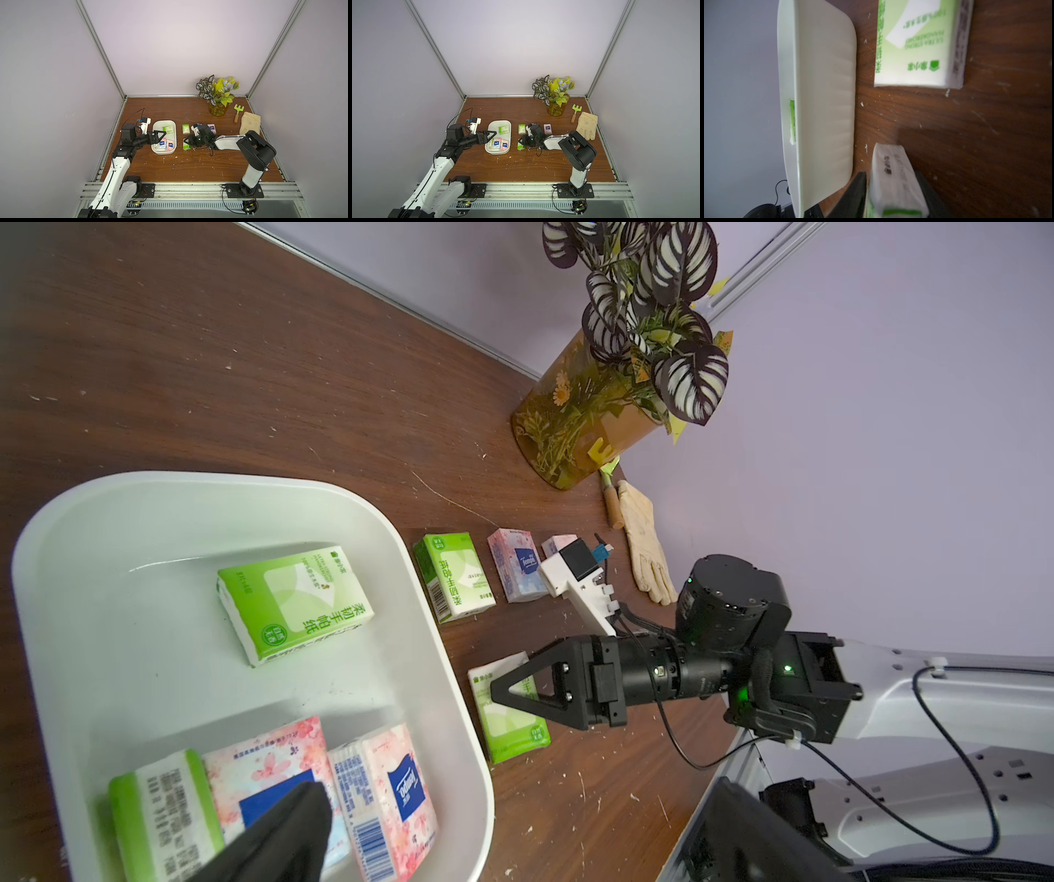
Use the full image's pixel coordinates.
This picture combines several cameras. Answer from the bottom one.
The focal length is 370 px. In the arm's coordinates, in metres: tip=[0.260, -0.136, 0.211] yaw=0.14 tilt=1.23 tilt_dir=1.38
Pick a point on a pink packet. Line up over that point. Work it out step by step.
Pink packet: at (268, 765)
Going straight down, the gripper lands at: (304, 834)
Gap right in the picture ≈ -0.034 m
Gap up in the picture ≈ 0.026 m
Picture right, in the arm's axes = (cos(yaw), sin(yaw)) = (cos(0.14), sin(0.14)) = (0.990, 0.140)
Picture up, in the arm's axes = (-sin(yaw), cos(yaw)) = (-0.140, 0.990)
Move = gap right × picture right + gap up × picture up = -0.034 × (0.990, 0.140) + 0.026 × (-0.140, 0.990) = (-0.037, 0.021) m
Goal = tip + move = (0.260, -0.136) + (-0.037, 0.021) = (0.223, -0.115) m
Distance to move = √((-0.037)² + 0.021²) = 0.043 m
Lined up before moving (within 0.02 m)? 0.043 ≥ 0.02, so no
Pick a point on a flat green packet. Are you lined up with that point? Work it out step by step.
Flat green packet: at (294, 605)
Going straight down, the gripper lands at: (304, 834)
Gap right in the picture ≈ -0.050 m
Gap up in the picture ≈ 0.106 m
Picture right, in the arm's axes = (cos(yaw), sin(yaw)) = (cos(0.14), sin(0.14)) = (0.990, 0.140)
Picture up, in the arm's axes = (-sin(yaw), cos(yaw)) = (-0.140, 0.990)
Move = gap right × picture right + gap up × picture up = -0.050 × (0.990, 0.140) + 0.106 × (-0.140, 0.990) = (-0.064, 0.098) m
Goal = tip + move = (0.260, -0.136) + (-0.064, 0.098) = (0.196, -0.038) m
Distance to move = √((-0.064)² + 0.098²) = 0.117 m
Lined up (within 0.02 m)? 0.117 ≥ 0.02, so no
